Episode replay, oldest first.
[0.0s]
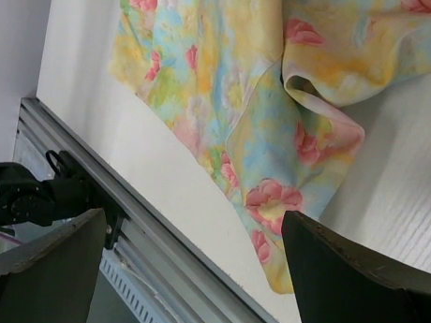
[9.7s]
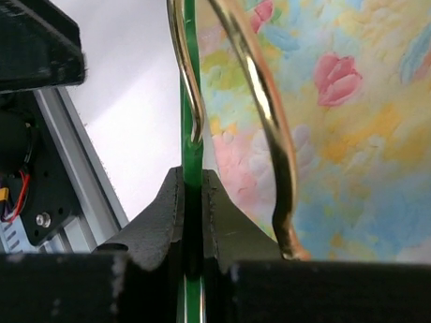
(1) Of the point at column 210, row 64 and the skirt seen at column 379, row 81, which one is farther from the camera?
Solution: The point at column 210, row 64
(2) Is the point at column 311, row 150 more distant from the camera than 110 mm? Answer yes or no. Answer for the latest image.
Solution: Yes
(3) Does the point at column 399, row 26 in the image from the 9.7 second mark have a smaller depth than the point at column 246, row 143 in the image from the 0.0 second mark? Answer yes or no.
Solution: Yes
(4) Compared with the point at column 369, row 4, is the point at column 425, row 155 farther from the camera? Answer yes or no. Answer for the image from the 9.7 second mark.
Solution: No
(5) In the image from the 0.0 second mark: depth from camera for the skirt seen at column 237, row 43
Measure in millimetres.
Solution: Approximately 265 mm
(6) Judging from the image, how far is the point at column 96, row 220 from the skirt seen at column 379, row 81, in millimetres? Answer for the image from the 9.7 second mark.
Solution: Approximately 235 mm
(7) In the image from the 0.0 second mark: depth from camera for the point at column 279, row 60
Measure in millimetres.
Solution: Approximately 248 mm
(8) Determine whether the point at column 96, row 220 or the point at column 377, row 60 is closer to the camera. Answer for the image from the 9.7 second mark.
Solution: The point at column 377, row 60
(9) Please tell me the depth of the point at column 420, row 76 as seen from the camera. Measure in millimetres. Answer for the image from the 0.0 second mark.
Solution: Approximately 265 mm
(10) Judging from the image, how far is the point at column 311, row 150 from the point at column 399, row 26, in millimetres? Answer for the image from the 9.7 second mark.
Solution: Approximately 78 mm
